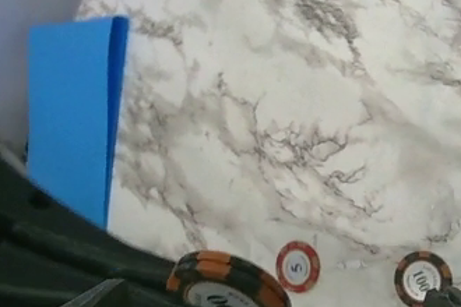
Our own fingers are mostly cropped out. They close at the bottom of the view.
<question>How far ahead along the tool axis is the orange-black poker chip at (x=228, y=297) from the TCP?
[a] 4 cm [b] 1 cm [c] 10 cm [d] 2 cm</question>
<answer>b</answer>
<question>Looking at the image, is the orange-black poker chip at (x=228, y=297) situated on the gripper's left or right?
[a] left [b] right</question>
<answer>a</answer>
